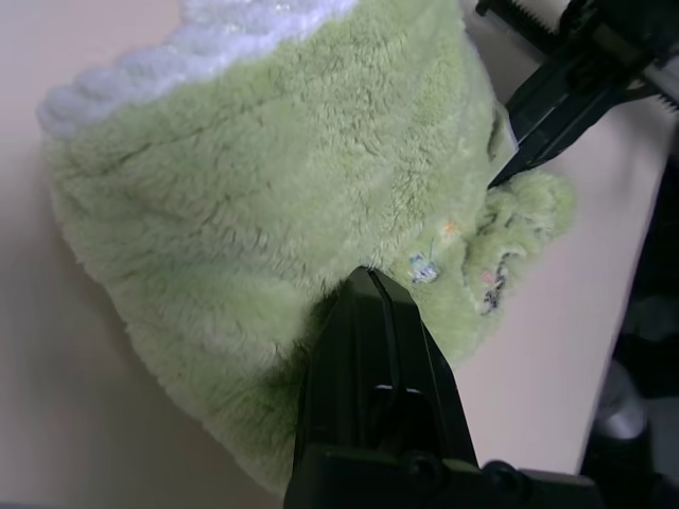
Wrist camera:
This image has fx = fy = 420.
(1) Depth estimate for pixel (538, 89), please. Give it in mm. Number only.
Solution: 179
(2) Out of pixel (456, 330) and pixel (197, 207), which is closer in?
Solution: pixel (197, 207)
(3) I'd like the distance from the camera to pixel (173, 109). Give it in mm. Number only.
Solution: 83
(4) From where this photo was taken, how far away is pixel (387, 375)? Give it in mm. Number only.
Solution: 83
